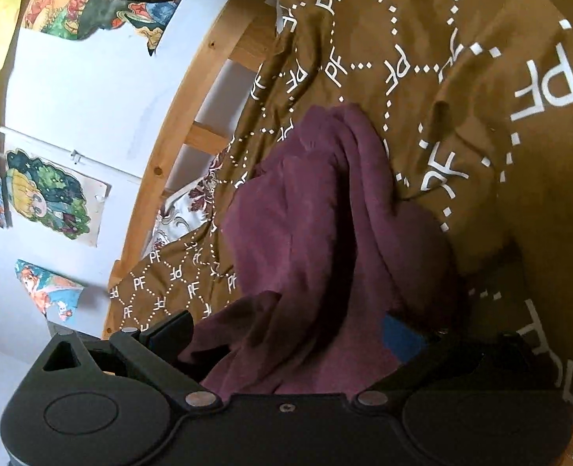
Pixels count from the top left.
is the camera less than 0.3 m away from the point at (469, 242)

yes

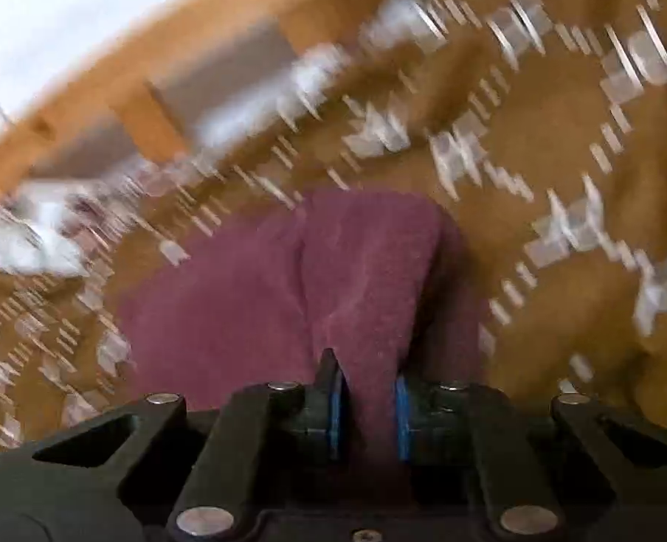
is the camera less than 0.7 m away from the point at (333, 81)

yes

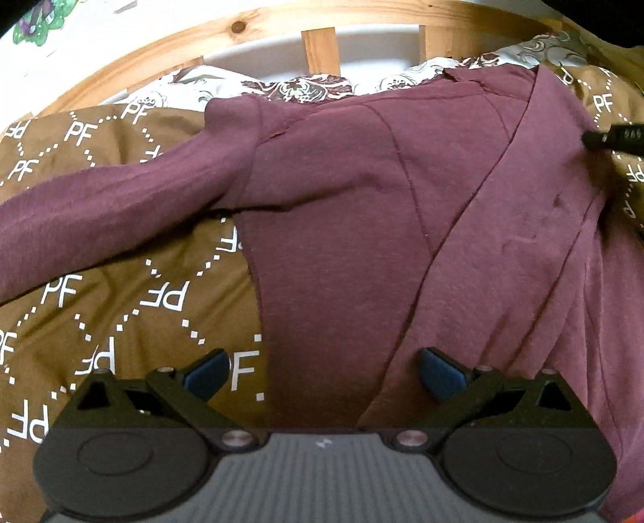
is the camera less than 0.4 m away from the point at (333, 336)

yes

